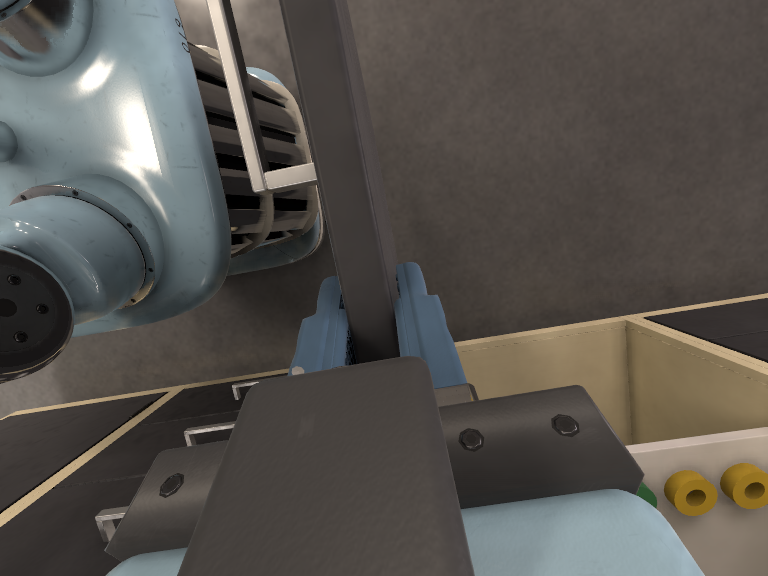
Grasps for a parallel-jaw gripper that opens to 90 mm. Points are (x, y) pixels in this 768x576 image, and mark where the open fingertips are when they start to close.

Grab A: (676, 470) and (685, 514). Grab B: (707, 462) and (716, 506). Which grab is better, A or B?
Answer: A

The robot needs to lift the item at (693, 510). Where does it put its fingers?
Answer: [[666, 508], [710, 473]]

